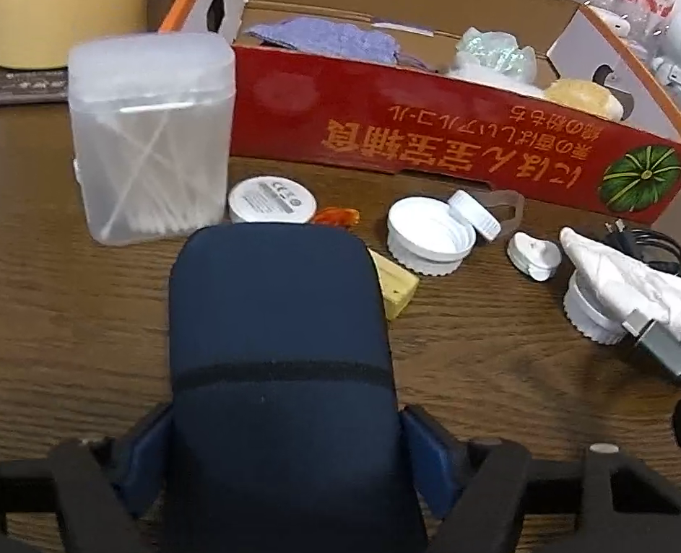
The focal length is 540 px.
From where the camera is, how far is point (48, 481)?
0.272ft

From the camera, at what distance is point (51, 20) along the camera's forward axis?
0.318 metres

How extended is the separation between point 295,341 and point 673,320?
0.176m

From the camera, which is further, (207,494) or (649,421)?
(649,421)

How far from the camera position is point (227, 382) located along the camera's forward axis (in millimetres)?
133

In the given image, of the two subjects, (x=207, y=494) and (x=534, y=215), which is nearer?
(x=207, y=494)

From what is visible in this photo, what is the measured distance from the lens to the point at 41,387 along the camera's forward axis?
164 millimetres

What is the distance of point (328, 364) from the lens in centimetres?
13.9

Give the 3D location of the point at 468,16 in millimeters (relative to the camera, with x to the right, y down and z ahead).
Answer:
(120, -235, 437)

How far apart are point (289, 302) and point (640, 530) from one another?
0.107m

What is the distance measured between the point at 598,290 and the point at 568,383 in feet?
0.146

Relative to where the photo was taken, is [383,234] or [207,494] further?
[383,234]

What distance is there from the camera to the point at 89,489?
75 millimetres

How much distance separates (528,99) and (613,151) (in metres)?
0.071

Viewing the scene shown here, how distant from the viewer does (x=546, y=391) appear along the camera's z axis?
20.7 centimetres

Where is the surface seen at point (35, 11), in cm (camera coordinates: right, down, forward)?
(-21.7, -19.6, 31.0)

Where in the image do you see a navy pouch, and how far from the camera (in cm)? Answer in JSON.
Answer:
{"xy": [279, 344], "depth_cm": 14.0}

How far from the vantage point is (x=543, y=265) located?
0.253 meters
